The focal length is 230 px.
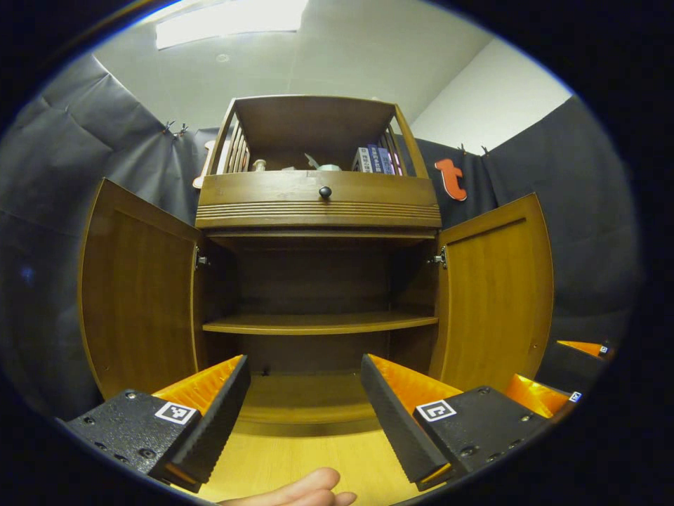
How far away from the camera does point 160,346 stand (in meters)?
0.23

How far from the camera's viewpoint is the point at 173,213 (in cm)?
74.2

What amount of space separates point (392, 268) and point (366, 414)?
51.7cm

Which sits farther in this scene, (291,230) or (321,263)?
(321,263)

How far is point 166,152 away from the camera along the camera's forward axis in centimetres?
72.8

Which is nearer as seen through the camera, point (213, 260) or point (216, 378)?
point (216, 378)

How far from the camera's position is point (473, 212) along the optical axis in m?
0.94

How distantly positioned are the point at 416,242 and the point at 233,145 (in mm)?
645

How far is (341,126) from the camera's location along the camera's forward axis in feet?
2.35

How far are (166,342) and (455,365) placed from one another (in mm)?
539

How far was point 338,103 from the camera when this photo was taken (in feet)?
1.98

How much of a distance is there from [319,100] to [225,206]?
53.5 cm

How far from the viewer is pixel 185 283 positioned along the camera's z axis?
0.34 m

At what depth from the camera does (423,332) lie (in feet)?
1.72

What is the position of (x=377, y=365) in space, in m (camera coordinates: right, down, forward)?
(0.029, 0.081, 0.127)

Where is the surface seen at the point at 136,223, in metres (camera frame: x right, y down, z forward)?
(-0.262, -0.048, 0.207)

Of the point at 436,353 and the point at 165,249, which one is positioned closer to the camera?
the point at 165,249
